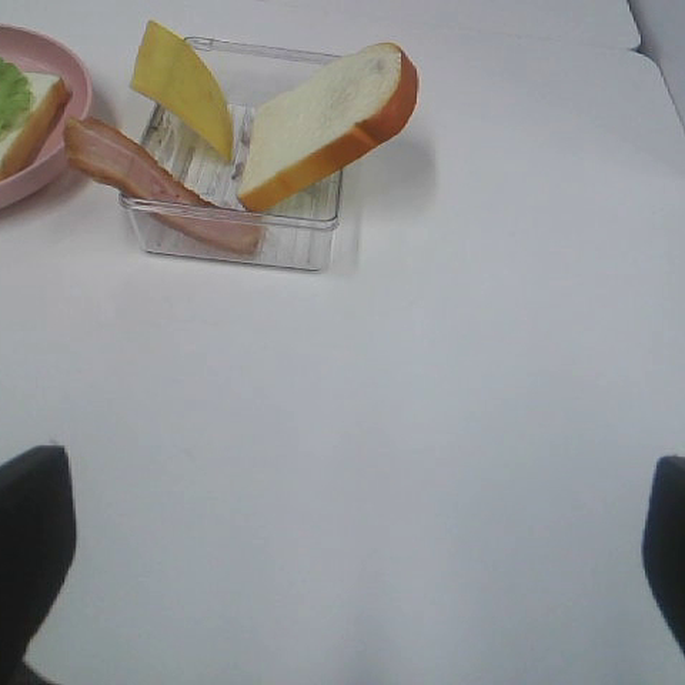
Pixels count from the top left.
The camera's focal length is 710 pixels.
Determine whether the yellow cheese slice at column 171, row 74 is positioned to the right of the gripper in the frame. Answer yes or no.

no

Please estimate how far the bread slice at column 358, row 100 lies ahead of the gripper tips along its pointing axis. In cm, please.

36.2 cm

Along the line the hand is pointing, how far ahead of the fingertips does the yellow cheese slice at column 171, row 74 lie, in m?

0.419 m

